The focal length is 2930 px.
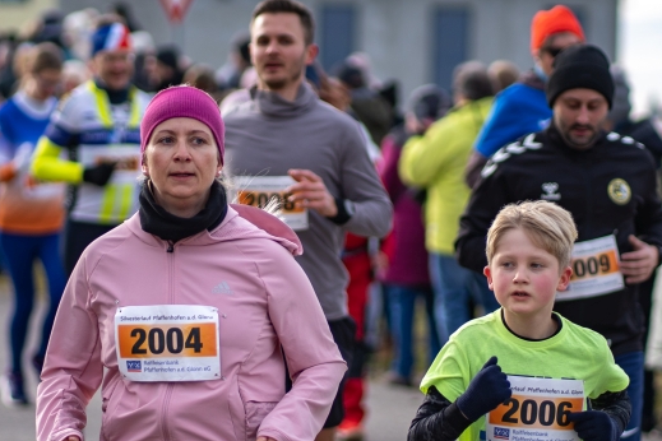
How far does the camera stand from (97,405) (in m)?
20.9

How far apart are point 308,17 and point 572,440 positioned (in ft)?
9.88

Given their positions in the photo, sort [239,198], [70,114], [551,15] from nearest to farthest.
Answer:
[239,198] < [551,15] < [70,114]

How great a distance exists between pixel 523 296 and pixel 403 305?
594 inches

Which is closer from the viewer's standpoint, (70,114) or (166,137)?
(166,137)

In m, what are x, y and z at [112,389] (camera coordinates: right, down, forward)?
(-0.58, 0.45, 7.75)

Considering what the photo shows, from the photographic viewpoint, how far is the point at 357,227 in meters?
11.0

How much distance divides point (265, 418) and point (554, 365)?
4.43 feet

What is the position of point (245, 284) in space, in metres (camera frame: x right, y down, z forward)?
(-0.23, 0.17, 7.76)

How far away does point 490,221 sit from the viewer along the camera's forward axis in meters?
10.8

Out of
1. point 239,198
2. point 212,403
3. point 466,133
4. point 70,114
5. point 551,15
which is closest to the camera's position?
point 212,403

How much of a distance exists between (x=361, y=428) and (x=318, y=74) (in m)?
4.97

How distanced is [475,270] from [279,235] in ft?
8.95

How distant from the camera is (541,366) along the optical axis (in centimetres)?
856

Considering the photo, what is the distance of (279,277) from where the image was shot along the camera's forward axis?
7847mm

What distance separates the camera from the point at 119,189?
17467 mm

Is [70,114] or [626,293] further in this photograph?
[70,114]

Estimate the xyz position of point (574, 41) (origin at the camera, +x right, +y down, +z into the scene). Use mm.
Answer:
(1028, -756, 12386)

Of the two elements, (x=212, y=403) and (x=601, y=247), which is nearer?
(x=212, y=403)

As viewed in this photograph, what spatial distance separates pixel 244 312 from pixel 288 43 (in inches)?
129

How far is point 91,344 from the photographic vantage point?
8.00 meters

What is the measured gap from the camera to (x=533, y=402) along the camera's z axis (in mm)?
8488

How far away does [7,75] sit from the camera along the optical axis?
35784mm
